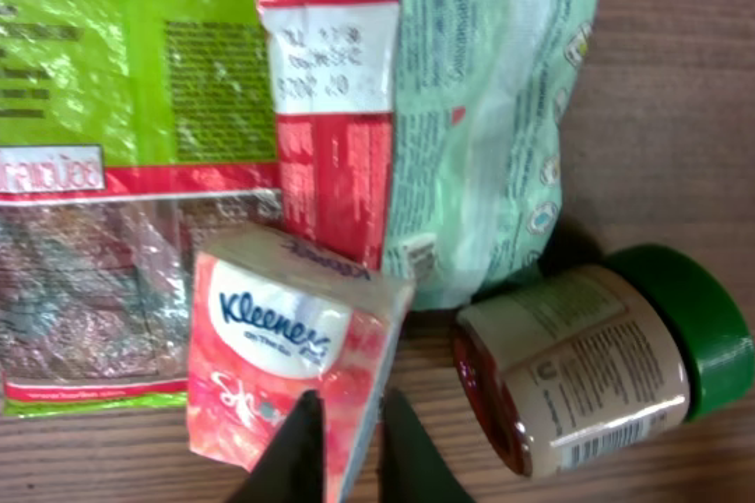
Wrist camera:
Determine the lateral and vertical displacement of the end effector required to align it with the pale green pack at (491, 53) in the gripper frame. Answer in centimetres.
You'd move 3.8 centimetres right and 6.7 centimetres up.

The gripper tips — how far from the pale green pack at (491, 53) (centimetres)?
9.9 centimetres away.

